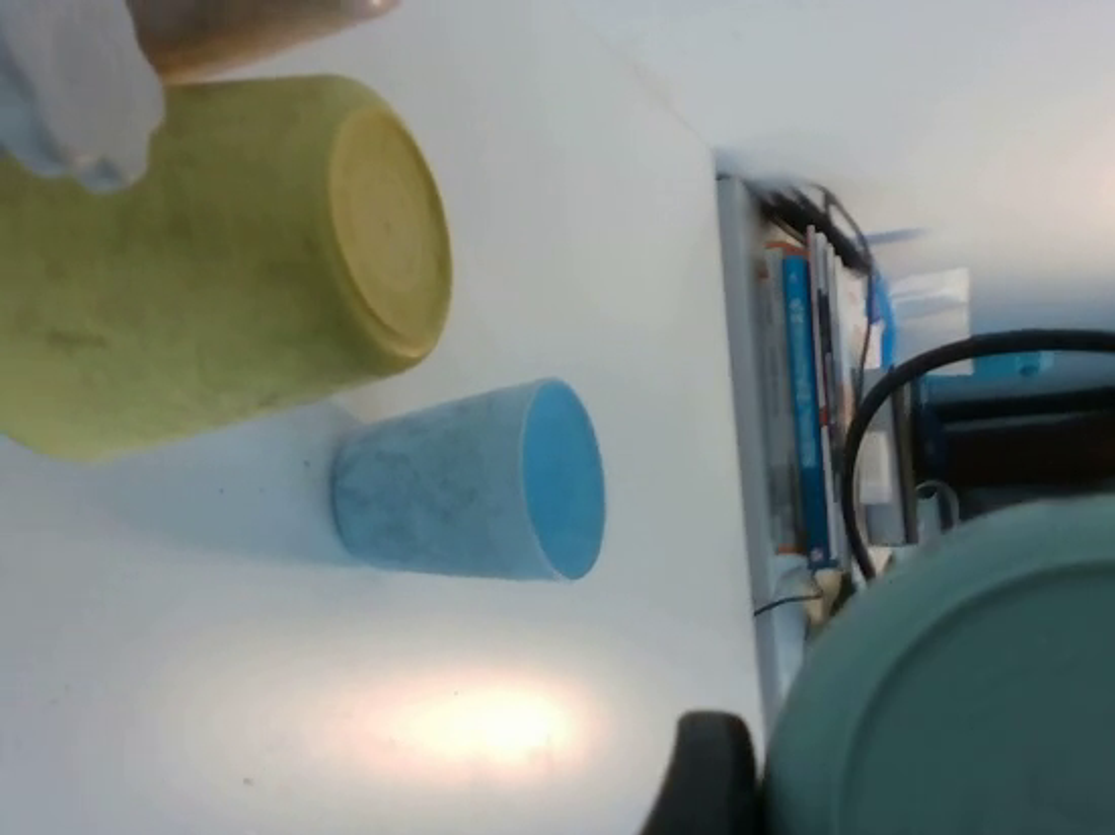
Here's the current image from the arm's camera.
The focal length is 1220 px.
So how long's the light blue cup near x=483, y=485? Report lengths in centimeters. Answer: approx. 10.7 centimeters
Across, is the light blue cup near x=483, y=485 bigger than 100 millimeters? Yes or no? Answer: no
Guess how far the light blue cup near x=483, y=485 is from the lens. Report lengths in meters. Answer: approx. 0.434 meters
